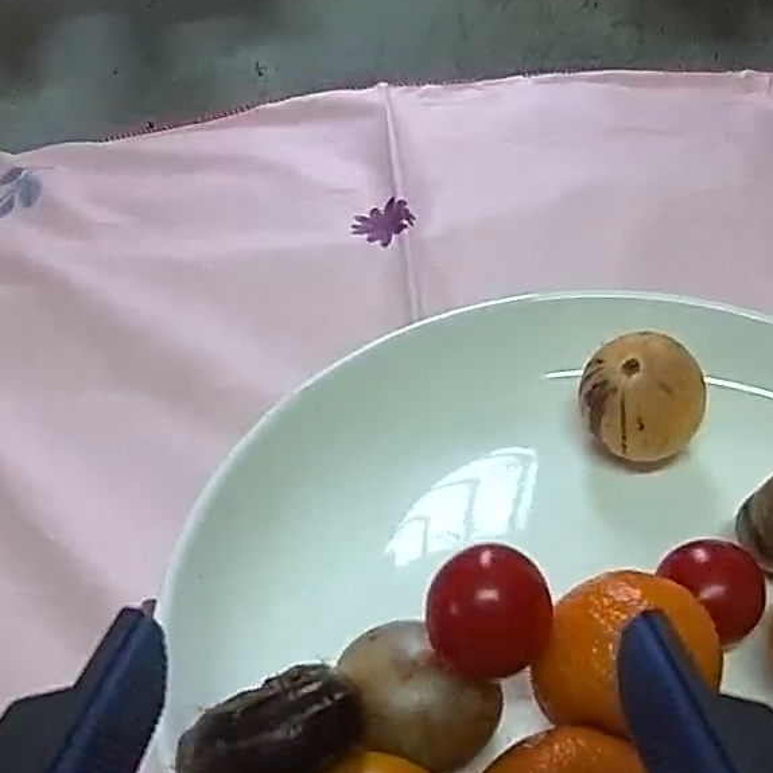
[request] From what you can see, is the red tomato located at [489, 605] narrow enough to fit between fingers opened to 1 centimetre?
1: No
2: Yes
[reply] 1
[request] Imagine the robot picked up the white plate located at [443, 441] and placed it at the red tomato located at [489, 605]. Would it have moved the object closer to the camera or farther from the camera?
1: closer
2: farther
[reply] 1
[request] Does moving the white plate located at [443, 441] to where the dark wrinkled fruit located at [271, 738] is mean moving it farther from the camera or closer to the camera?
1: closer
2: farther
[reply] 1
[request] Taking the white plate located at [443, 441] as the fixed target, in which direction, right or left, must the dark wrinkled fruit located at [271, 738] travel within the frame?
1: left
2: right
[reply] 2
[request] For the red tomato located at [489, 605] to end up at the dark wrinkled fruit located at [271, 738], does it shift right or left?
1: right
2: left
[reply] 2
[request] Which way in the image, up or down, should the robot move the white plate located at [443, 441] to put it at the dark wrinkled fruit located at [271, 738]?
1: down
2: up
[reply] 1
